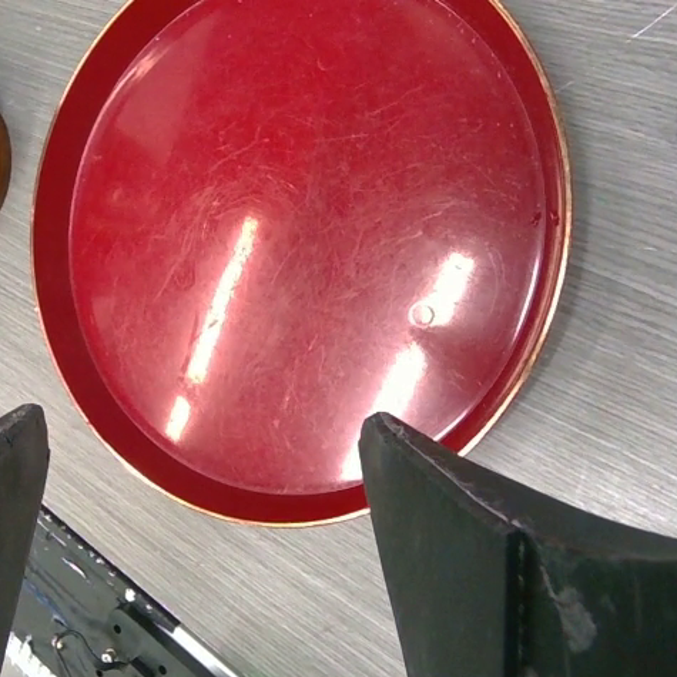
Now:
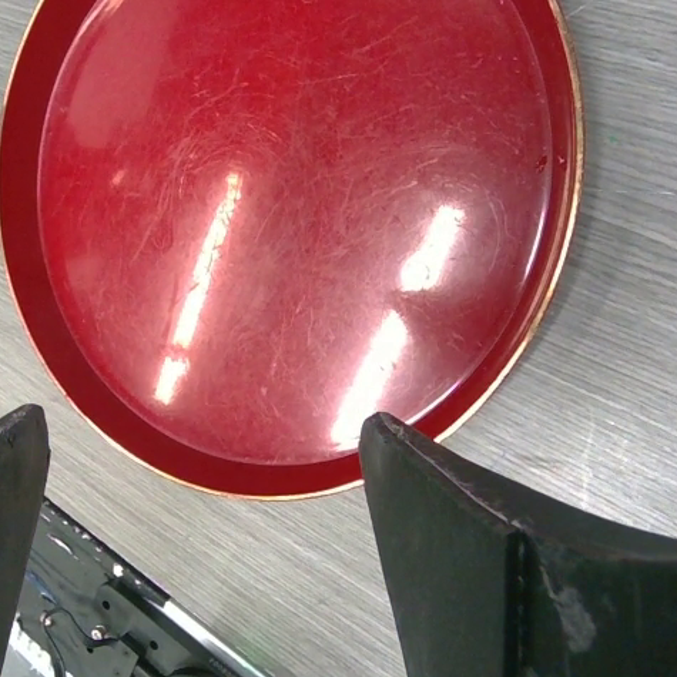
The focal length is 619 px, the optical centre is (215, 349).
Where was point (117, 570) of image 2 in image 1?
[129, 595]
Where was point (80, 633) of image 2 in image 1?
[91, 656]
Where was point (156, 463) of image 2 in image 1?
[170, 489]
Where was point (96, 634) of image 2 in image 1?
[106, 658]
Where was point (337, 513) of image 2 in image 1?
[343, 542]
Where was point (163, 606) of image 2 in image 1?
[172, 631]
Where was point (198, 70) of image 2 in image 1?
[223, 126]
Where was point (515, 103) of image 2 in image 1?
[511, 164]
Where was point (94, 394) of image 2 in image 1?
[115, 422]
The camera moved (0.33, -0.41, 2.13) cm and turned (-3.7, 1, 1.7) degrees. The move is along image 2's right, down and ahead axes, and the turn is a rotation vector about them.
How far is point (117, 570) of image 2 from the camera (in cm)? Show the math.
Same point in image 1: (129, 595)
Lens distortion: small
Without the rotation = (129, 595) rotated by (3.7, -1, -1.7) degrees = (127, 553)
Disparity in y = 553 - 570 = -17 px
Pixels from centre = 553 - 349 = 204 px
Depth = (focal length · move down - pixels from centre · move ahead) / disparity = (619 · (-0.41) - 204 · 2.13) / (-17) = (-253.79 - 434.52) / (-17) = -688.31 / (-17) = 40.5 cm
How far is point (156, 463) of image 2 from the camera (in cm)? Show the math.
Same point in image 1: (170, 489)
Lens distortion: small
Without the rotation = (170, 489) rotated by (3.7, -1, -1.7) degrees = (163, 449)
Disparity in y = 449 - 463 = -14 px
Pixels from centre = 449 - 349 = 100 px
Depth = (focal length · move down - pixels from centre · move ahead) / disparity = (619 · (-0.41) - 100 · 2.13) / (-14) = (-253.79 - 213) / (-14) = -466.79 / (-14) = 33.3 cm
